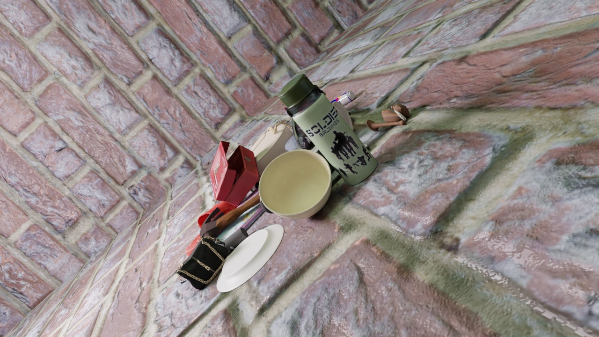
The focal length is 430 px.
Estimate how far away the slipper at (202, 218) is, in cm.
129.4
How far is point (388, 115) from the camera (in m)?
0.92
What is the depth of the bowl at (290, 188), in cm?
87.5
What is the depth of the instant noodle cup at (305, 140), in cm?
109.6
